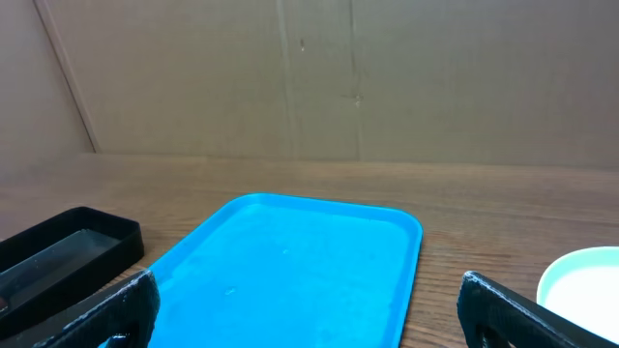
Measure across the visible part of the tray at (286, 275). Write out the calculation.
Actual span ~ 31.2 cm
Edge pixels: (153, 270), (414, 270)
Span in pixels = 414 - 153 = 261 px
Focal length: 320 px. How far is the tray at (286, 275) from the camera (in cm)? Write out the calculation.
Depth = focal length * actual span / span in pixels = 320 * 31.2 / 261 = 38.3 cm
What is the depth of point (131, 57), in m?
0.763
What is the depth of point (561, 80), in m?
0.475
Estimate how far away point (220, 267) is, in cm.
39.2
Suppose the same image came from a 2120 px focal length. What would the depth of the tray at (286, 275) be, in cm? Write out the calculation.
Depth = focal length * actual span / span in pixels = 2120 * 31.2 / 261 = 253.4 cm
